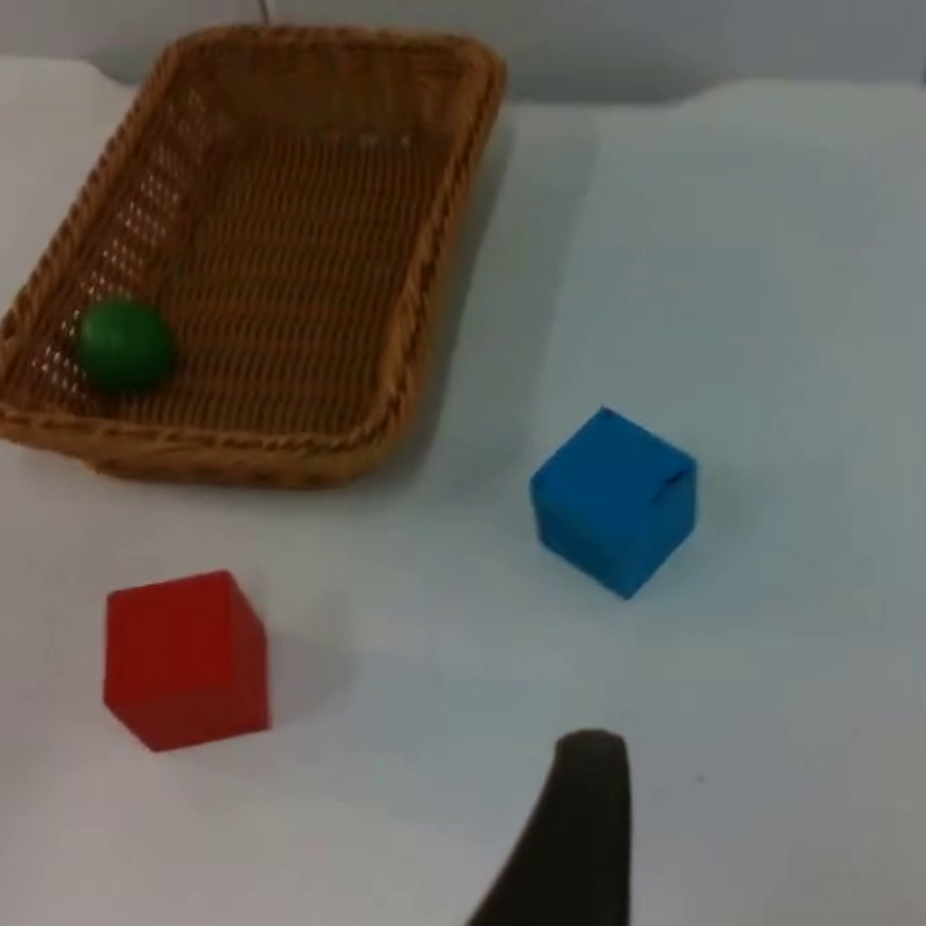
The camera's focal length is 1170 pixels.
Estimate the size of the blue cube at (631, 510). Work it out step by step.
Physical size ≈ 6.9 cm
Edge pixels: (550, 455), (680, 543)
Apparent size = √((680 − 550)² + (543 − 455)²) = 157 px
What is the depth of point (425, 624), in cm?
49.2
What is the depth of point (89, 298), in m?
0.564
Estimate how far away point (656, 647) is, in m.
0.478
